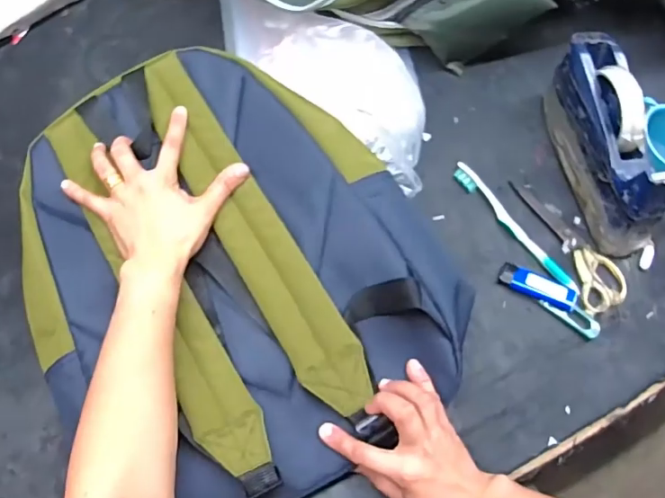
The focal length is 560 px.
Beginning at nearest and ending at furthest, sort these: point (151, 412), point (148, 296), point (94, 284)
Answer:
1. point (151, 412)
2. point (148, 296)
3. point (94, 284)

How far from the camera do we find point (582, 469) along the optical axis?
4.185 ft

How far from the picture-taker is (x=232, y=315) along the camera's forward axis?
468 mm

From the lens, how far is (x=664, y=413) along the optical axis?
1225 mm

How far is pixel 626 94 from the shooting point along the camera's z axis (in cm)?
46.6

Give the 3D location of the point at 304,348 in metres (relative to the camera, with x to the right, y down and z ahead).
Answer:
(-0.022, 0.083, 0.457)

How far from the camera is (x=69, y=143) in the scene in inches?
19.25

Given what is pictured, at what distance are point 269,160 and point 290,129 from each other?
3.6 cm

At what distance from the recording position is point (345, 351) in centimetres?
45.3

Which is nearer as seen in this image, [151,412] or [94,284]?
[151,412]

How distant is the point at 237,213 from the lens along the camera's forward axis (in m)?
0.49

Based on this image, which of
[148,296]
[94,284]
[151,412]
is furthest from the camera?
[94,284]

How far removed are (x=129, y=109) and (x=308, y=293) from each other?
254mm

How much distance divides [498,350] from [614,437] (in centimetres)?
101.4

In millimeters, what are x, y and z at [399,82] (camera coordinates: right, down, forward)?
(73, -173, 561)

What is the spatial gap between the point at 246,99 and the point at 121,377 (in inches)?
11.38

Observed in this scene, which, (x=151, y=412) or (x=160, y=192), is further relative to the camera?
(x=160, y=192)

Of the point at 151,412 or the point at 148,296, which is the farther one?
the point at 148,296

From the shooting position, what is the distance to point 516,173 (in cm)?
57.4

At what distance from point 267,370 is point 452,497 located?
18.8cm

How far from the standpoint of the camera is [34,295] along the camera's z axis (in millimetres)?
456

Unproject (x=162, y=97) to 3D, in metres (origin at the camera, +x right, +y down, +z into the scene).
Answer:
(-0.163, -0.149, 0.508)

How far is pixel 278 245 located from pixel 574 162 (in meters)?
0.33
